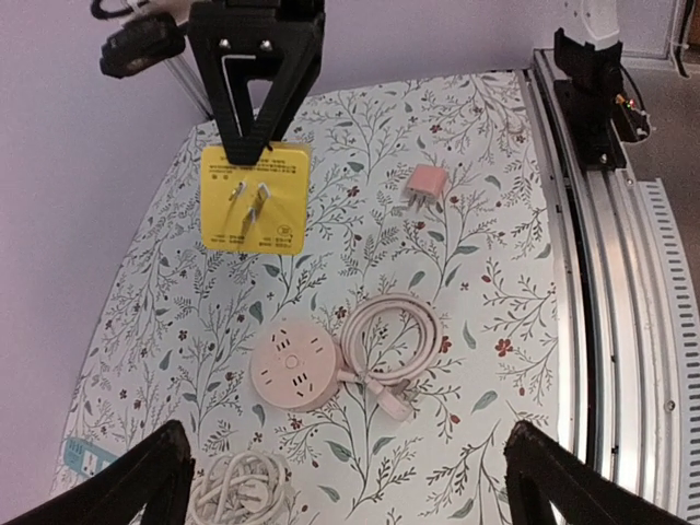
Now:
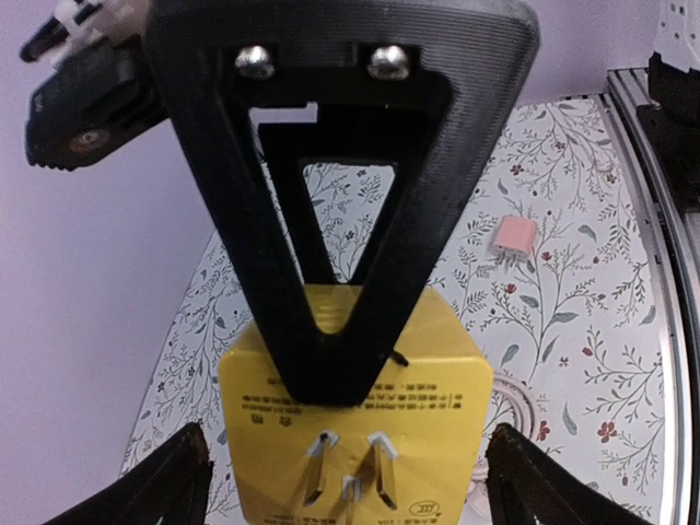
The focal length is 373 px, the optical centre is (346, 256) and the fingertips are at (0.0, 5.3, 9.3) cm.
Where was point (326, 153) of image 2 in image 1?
[256, 73]
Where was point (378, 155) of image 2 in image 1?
[270, 75]
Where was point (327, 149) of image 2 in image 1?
[256, 71]
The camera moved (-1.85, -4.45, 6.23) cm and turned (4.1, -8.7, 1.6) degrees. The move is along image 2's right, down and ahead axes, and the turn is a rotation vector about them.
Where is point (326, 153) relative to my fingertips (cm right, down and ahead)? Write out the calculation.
Same point in image 1: (256, 73)
Lens distortion: too large to triangulate
Estimated depth ≈ 12.7 cm
Right of the camera = (x − centre x) × depth ÷ focal length = (326 − 346) × 12.7 ÷ 373 = -0.7 cm
Down from the camera = (y − centre y) × depth ÷ focal length = (153 − 256) × 12.7 ÷ 373 = -3.5 cm
Offset = (right, down, depth) − fingertips = (-0.7, -3.5, 12.7) − (0.0, 5.3, 9.3) = (-0.7, -8.8, 3.4) cm
Between the fingers? no
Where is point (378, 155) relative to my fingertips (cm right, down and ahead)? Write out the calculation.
Same point in image 1: (270, 75)
Lens distortion: too large to triangulate
Estimated depth ≈ 12.7 cm
Right of the camera = (x − centre x) × depth ÷ focal length = (378 − 346) × 12.7 ÷ 373 = 1.1 cm
Down from the camera = (y − centre y) × depth ÷ focal length = (155 − 256) × 12.7 ÷ 373 = -3.4 cm
Offset = (right, down, depth) − fingertips = (1.1, -3.4, 12.7) − (0.0, 5.3, 9.3) = (1.1, -8.7, 3.4) cm
Between the fingers? no
